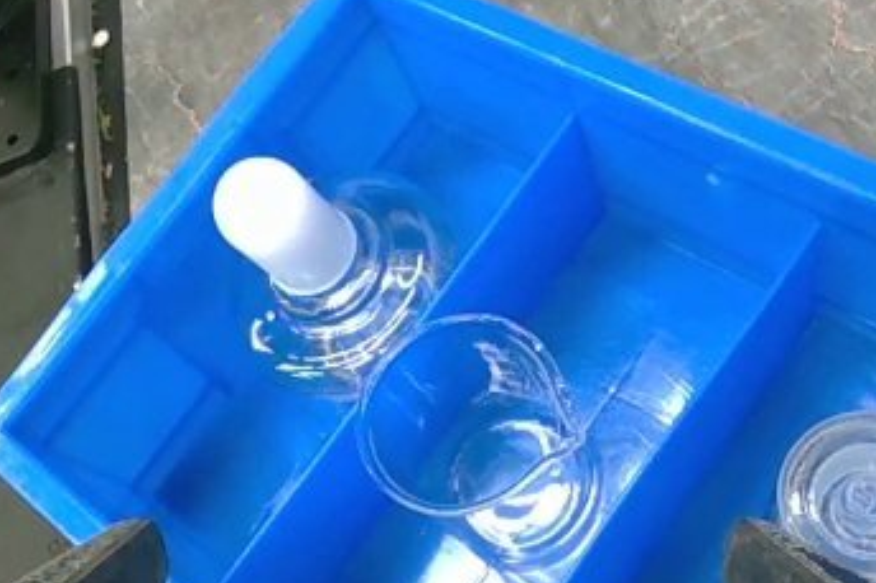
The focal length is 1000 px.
If this photo were printed and then turned round through a half circle, which side would the blue divided tray located at (732, 283) be on, right or left? left
If this photo were mirrored left to right, would the part of the blue divided tray located at (732, 283) end up on the left half? yes
